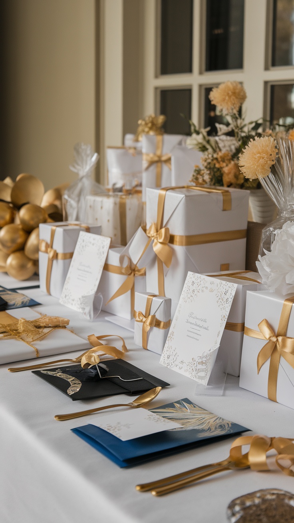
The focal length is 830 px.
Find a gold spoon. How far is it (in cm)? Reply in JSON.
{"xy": [132, 404], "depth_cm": 125.1}
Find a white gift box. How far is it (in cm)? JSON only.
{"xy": [196, 235], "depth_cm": 151.9}
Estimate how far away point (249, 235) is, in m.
1.65
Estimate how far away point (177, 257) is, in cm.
152.2
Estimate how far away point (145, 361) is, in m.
1.44
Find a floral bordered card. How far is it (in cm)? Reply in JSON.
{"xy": [198, 327], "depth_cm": 136.6}
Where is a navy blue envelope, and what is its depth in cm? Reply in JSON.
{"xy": [164, 440], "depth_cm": 113.6}
